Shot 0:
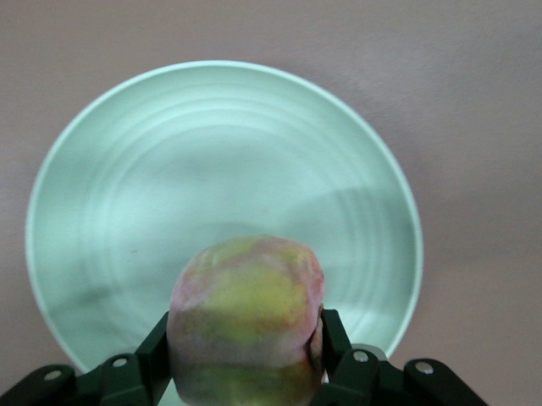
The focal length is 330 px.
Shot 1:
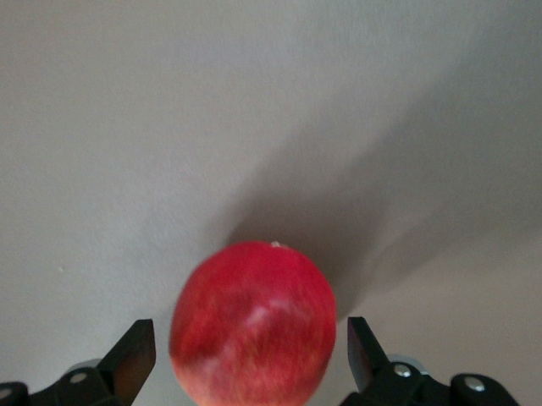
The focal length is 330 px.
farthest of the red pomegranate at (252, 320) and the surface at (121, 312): the surface at (121, 312)
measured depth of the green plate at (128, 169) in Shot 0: 199mm
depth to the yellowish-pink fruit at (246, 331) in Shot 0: 112mm
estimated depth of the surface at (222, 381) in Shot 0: 110mm
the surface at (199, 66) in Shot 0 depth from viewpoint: 173mm
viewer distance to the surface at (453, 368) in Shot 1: 190mm
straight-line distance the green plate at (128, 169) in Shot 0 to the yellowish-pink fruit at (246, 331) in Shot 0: 135mm
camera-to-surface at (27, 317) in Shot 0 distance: 228mm
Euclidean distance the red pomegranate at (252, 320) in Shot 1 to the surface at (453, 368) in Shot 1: 140mm
